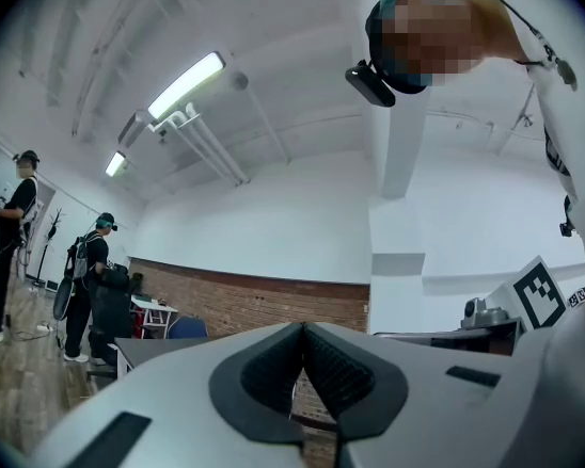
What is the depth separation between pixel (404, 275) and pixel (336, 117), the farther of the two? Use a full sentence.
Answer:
From the camera, pixel (336, 117) is more distant than pixel (404, 275) by 0.59 m.
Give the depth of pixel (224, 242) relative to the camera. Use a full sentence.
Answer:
The range from the camera to pixel (224, 242) is 2.26 m.
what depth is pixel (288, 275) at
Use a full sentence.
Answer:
The camera is separated from pixel (288, 275) by 1.72 m.
